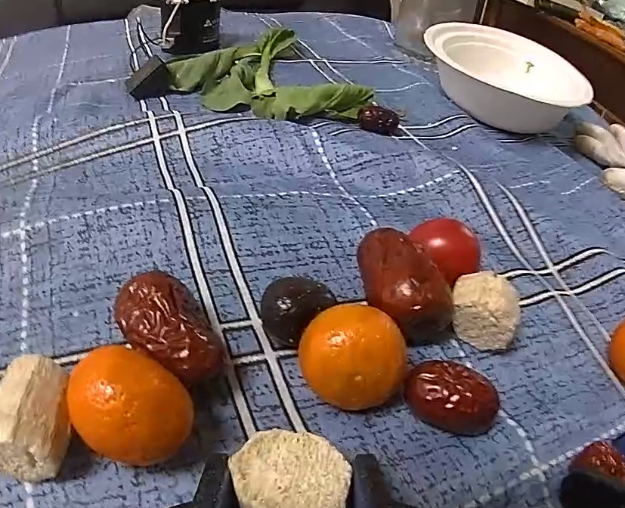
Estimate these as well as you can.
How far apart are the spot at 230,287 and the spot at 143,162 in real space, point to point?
10.7 cm
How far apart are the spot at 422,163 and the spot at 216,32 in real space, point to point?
27.5 cm
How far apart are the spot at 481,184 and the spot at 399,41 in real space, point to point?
30.3 cm
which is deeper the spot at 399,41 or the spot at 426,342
The spot at 399,41
